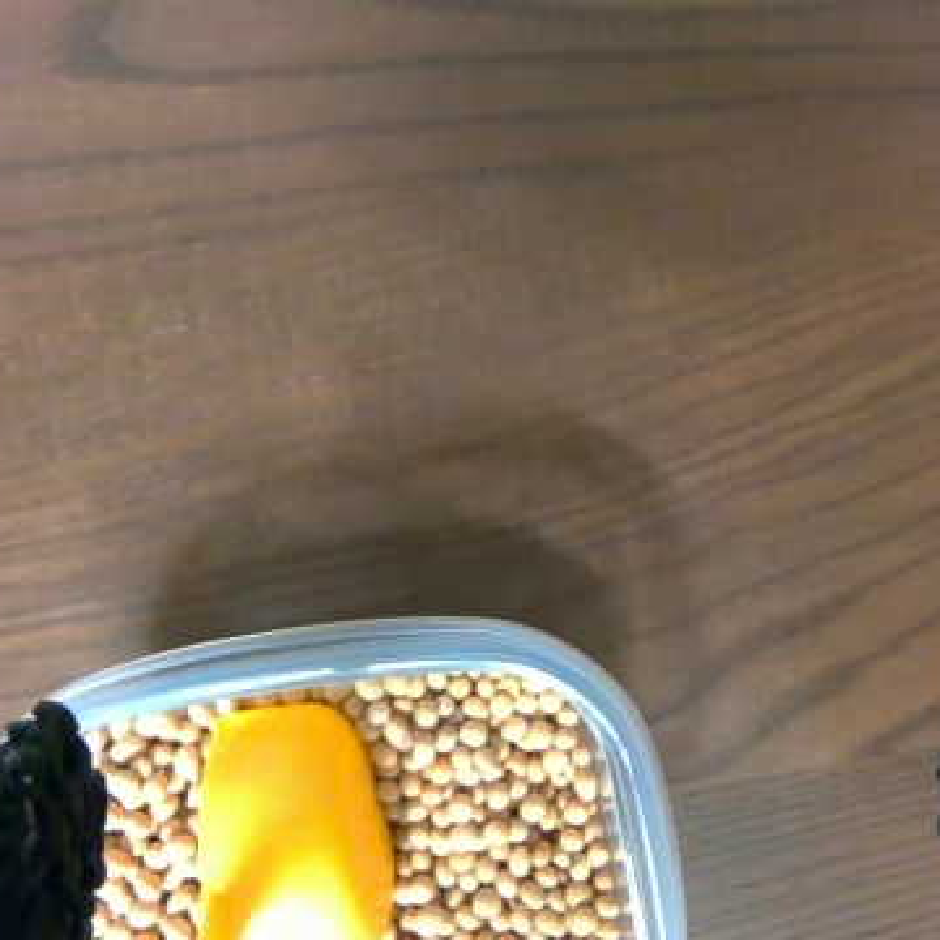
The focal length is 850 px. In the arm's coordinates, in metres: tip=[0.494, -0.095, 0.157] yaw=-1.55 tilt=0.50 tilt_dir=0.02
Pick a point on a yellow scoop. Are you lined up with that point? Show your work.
Yellow scoop: pixel (296, 836)
Where the gripper would land: (495, 650)
Offset right in the picture ≈ -0.042 m
Offset up in the picture ≈ -0.038 m
Picture right, in the arm's axes = (cos(yaw), sin(yaw)) = (cos(-1.55), sin(-1.55)) = (0.021, -1.000)
Picture up, in the arm's axes = (-sin(yaw), cos(yaw)) = (1.000, 0.021)
Move = offset right * picture right + offset up * picture up = -0.042 * (0.021, -1.000) + (-0.038) * (1.000, 0.021) = (-0.039, 0.041) m
Goal = tip + move = (0.494, -0.095) + (-0.039, 0.041) = (0.455, -0.054) m
Length of the move = sqrt((-0.039)^2 + 0.041^2) = 0.057 m
Lined up (within 0.02 m)? 0.057 >= 0.02, so no
